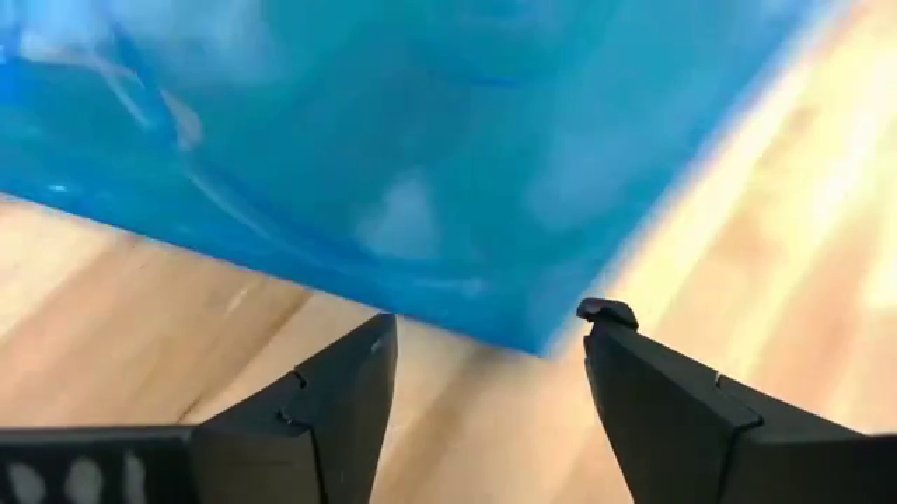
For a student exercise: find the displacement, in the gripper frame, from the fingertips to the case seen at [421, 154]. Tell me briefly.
Shift 1.9 centimetres to the left, 3.8 centimetres up and 3.8 centimetres forward.
